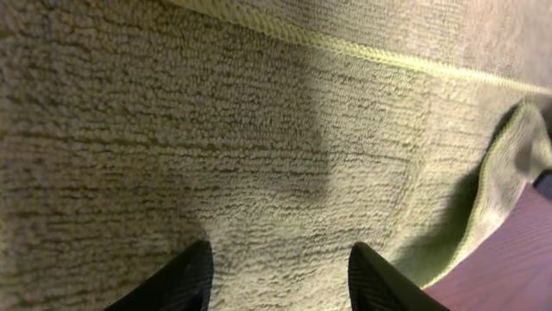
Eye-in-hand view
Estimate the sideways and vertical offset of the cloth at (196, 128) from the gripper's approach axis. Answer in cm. You'd move 2.4 cm left and 4.2 cm up.
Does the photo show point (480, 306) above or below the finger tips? Point (480, 306) appears below the finger tips in the photo.
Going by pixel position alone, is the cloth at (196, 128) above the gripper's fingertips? Yes.
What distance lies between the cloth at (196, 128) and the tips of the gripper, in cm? It measures 5.0 cm.
